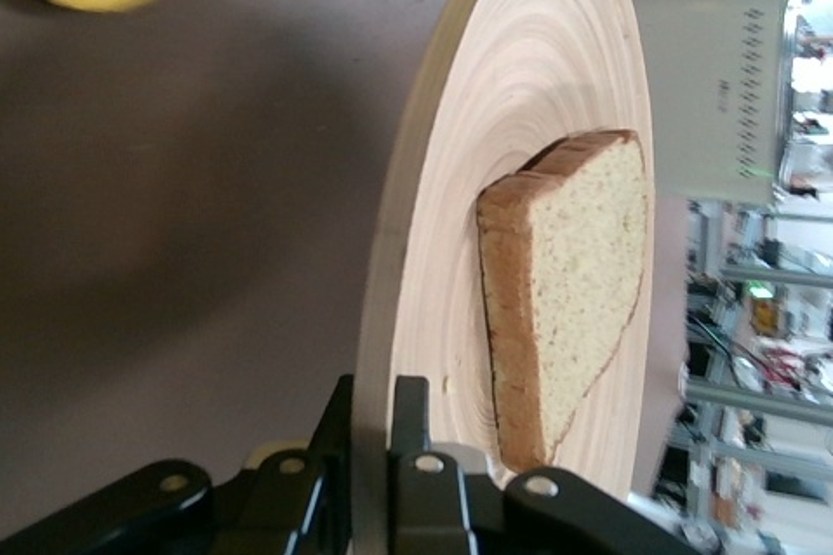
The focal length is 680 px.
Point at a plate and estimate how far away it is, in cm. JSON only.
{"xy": [510, 75], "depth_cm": 22.3}
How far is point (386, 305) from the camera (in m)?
0.137
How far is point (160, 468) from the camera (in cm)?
11.5
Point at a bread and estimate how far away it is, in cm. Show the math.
Position in the image: (573, 284)
Edges: (559, 140), (576, 413)
Span in pixels = √((576 - 559)² + (413 - 140)²) = 274 px
Actual span ≈ 10.6 cm
Distance from the camera = focal length × actual span / span in pixels = 680 × 10.6 / 274 = 26.3 cm
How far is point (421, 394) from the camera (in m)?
0.150
